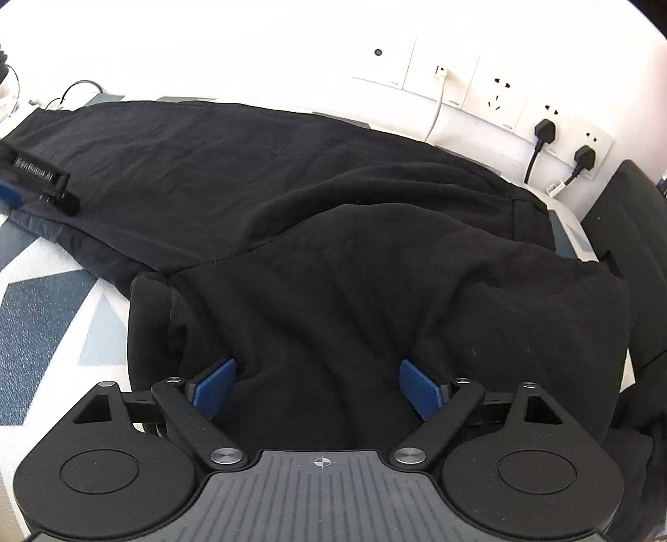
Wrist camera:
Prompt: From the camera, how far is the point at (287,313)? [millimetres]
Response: 160mm.

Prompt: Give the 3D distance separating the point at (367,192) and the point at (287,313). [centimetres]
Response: 11.4cm.

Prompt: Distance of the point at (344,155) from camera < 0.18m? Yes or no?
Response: No.

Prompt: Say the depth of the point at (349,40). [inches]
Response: 11.6in.

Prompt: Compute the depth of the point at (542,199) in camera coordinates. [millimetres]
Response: 340mm.

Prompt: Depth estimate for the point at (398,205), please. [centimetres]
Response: 17.5cm.

